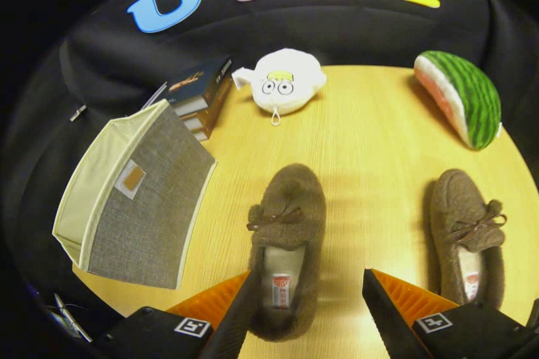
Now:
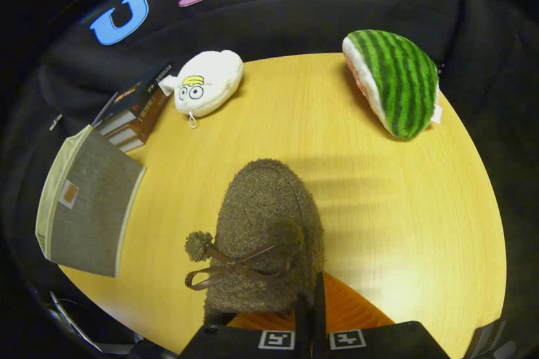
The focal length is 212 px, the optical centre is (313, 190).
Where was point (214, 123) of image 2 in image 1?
[300, 122]
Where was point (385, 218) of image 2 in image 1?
hidden
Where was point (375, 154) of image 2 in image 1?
[461, 161]
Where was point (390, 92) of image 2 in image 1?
[474, 111]
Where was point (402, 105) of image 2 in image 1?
[481, 122]
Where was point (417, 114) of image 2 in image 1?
[490, 130]
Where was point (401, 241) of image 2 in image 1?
hidden
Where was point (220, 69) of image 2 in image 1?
[304, 68]
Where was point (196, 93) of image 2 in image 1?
[285, 88]
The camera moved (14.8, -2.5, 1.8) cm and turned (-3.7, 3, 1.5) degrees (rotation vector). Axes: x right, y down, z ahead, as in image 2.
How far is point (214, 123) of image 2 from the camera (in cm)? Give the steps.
Same point in image 1: (300, 122)
Lens distortion: too large to triangulate
Depth by eye ~ 37.9 cm
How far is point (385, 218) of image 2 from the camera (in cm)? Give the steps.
Same point in image 1: hidden, so can't triangulate
Depth by eye ~ 24.1 cm
